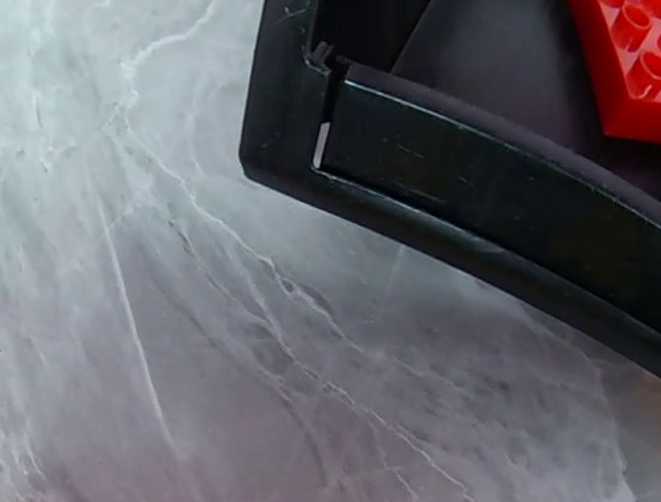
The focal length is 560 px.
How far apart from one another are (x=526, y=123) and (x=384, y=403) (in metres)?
0.077

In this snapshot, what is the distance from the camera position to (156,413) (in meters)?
0.119

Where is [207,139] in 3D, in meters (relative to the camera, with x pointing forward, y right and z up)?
(0.139, -0.031, 0.029)

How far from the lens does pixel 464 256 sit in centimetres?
9.7

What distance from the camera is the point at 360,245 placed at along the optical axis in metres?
0.128

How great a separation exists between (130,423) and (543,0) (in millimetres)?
163

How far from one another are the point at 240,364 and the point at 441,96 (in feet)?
0.234

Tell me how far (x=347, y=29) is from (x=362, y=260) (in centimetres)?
5.2

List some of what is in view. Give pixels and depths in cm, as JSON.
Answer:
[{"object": "black bin", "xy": [543, 225], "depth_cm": 8.9}]

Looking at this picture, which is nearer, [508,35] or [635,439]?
[635,439]

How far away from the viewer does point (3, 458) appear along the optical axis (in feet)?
0.382

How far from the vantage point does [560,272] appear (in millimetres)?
91

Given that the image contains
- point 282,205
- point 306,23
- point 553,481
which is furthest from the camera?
point 282,205

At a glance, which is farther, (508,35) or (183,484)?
(508,35)

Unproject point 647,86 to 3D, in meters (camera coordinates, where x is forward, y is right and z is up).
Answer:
(0.114, 0.077, 0.042)

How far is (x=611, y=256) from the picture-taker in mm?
86

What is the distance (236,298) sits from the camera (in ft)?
0.414

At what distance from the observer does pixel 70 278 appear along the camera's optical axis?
0.130m
